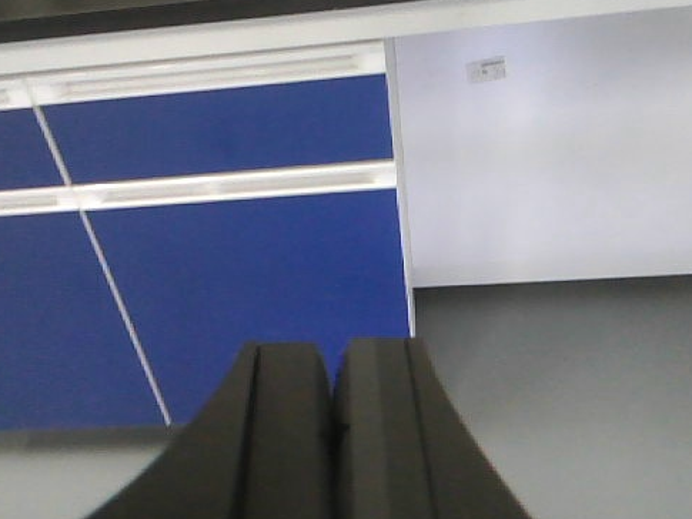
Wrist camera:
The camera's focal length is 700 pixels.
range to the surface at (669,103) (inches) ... 43.4
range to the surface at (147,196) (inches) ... 33.5
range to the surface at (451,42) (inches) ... 41.3
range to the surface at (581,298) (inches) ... 53.0
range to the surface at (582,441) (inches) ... 44.3
